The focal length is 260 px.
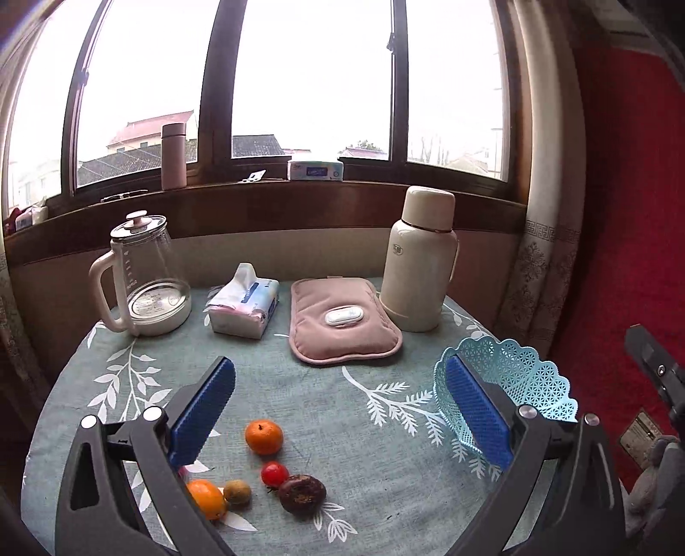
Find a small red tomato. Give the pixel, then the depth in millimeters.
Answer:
(274,474), 189 millimeters

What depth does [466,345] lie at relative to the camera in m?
0.334

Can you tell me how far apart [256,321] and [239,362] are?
0.072 meters

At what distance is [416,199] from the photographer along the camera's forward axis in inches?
15.33

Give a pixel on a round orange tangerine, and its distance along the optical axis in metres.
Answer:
(263, 436), 0.222 metres

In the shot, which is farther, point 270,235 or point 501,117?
point 501,117

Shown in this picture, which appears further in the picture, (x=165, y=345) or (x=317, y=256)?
(x=317, y=256)

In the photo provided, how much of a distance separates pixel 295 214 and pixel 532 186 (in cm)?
81.8

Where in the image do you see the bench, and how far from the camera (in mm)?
(300,385), 322 mm

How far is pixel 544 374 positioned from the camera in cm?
28.0

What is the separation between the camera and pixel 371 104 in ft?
2.150

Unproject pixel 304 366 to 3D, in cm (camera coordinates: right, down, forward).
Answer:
(-4.9, 11.7, 35.1)

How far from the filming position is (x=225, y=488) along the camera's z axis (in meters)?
0.168

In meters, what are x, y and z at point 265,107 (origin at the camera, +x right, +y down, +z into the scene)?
(-0.205, -0.484, 0.593)

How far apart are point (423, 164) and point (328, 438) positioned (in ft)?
2.527

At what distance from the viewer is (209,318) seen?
0.394 metres

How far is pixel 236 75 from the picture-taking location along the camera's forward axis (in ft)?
1.720

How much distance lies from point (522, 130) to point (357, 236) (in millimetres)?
836

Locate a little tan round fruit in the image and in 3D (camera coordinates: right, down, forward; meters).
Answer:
[237,492], at (-0.091, 0.188, 0.166)

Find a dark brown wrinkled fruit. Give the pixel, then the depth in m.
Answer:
(302, 494), 0.173 m

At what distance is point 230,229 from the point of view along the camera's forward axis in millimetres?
560

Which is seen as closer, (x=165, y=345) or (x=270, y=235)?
(x=165, y=345)
